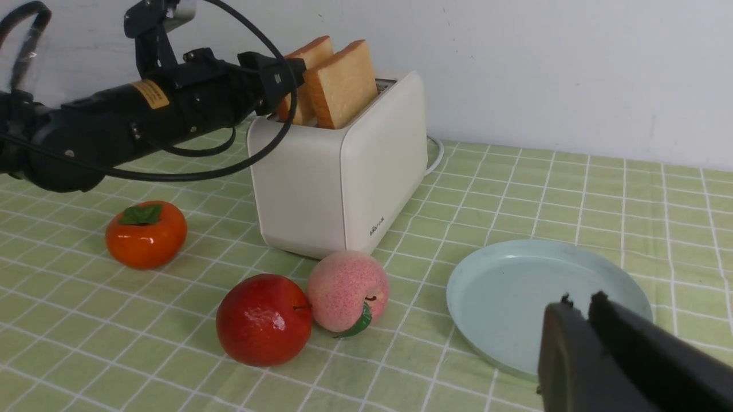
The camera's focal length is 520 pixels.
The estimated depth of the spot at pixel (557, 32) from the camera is 68.2 cm.
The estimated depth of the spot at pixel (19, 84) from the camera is 35.8 cm.
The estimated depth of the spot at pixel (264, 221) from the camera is 56.9 cm.
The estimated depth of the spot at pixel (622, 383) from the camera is 8.2 cm.
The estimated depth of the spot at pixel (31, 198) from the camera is 78.1 cm.
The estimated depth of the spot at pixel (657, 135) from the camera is 71.1 cm.
